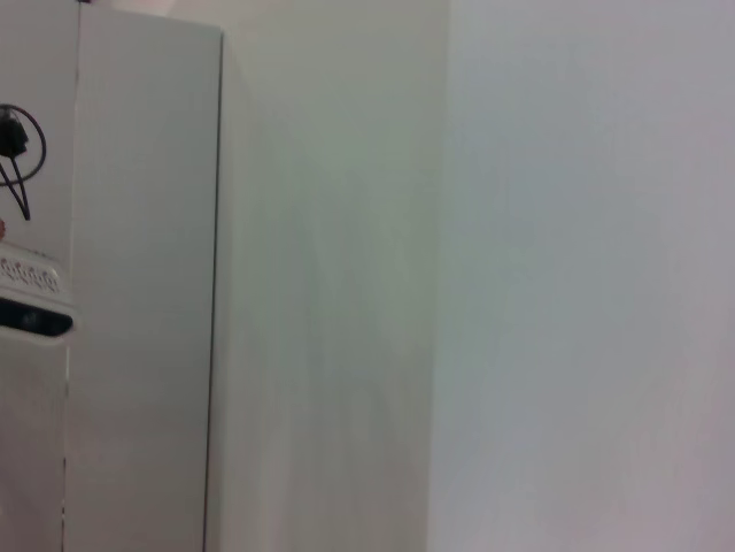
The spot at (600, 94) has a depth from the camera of 540 millimeters.
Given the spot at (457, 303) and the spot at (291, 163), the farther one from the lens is the spot at (291, 163).
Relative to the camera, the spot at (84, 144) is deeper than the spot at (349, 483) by 459 millimeters.
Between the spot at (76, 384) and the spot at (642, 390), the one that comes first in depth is the spot at (642, 390).
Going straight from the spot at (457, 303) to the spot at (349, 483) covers 428 millimeters.
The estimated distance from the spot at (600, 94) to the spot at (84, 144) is 1224 millimeters.
